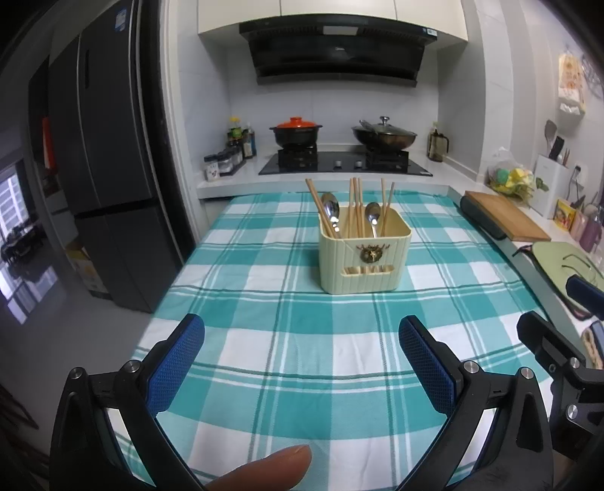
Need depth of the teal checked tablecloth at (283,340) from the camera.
approximately 357 millimetres
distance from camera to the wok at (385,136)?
approximately 872 millimetres
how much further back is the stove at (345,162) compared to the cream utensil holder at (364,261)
approximately 632 millimetres
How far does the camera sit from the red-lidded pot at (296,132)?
approximately 945 millimetres
